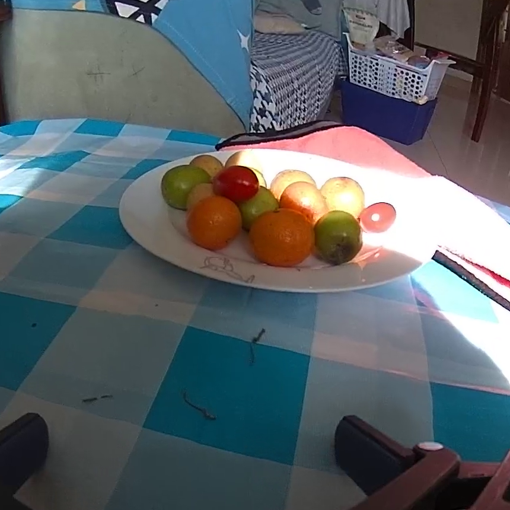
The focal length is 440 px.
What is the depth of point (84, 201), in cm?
31.6
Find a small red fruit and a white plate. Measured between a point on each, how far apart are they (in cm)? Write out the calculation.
Small red fruit: pixel (238, 183), depth ~ 23.4 cm
White plate: pixel (396, 252), depth ~ 22.7 cm
Gap across the image ~ 9.7 cm
Depth gap = 23.4 - 22.7 = 0.7 cm
Straight-line distance = sqrt(gap across the image**2 + depth gap**2) = sqrt(9.7**2 + 0.7**2) = 9.7 cm
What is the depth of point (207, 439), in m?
0.156
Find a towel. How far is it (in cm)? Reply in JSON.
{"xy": [478, 244], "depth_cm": 23.2}
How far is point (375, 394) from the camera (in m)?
0.172
